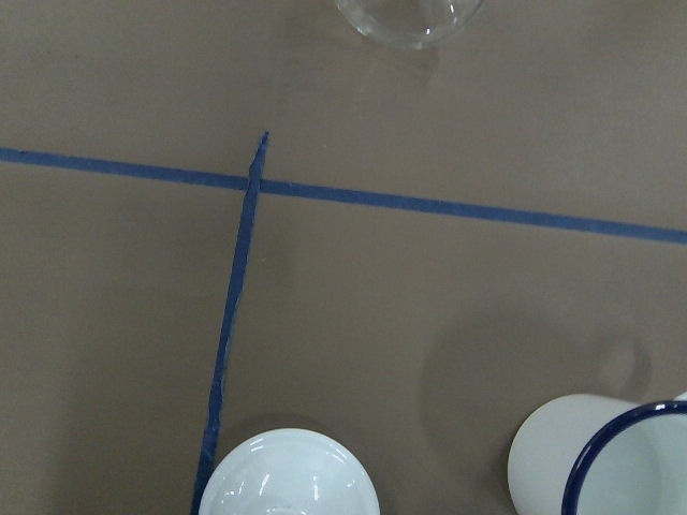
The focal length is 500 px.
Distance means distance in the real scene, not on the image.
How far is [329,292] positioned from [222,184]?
0.358ft

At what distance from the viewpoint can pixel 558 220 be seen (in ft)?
1.18

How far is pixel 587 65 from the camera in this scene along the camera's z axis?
0.39 m

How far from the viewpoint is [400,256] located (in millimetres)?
353

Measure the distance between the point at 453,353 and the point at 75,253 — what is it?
0.27m

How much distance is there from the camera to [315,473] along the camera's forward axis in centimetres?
31.6

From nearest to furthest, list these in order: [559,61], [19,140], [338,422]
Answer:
1. [338,422]
2. [19,140]
3. [559,61]

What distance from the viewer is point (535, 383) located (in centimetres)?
34.0

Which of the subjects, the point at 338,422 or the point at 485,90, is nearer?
the point at 338,422

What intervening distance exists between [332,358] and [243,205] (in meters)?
0.12

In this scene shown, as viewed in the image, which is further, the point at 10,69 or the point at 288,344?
the point at 10,69

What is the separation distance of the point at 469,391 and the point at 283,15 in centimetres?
30.9

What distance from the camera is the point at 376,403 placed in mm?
334

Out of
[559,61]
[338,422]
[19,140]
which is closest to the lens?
[338,422]

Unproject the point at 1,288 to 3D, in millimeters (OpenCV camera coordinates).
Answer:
(-236, 20, 343)

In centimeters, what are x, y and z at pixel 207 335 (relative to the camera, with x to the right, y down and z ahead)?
(-9.3, 5.2, 34.1)

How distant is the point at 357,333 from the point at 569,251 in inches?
6.41

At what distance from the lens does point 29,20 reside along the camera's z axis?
37.9 cm

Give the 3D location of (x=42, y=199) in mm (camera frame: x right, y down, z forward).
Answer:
(-214, -43, 353)

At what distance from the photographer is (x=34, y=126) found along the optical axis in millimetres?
359

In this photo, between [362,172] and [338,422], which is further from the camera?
[362,172]

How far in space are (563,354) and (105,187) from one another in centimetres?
34.3

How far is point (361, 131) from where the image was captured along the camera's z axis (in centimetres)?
37.0
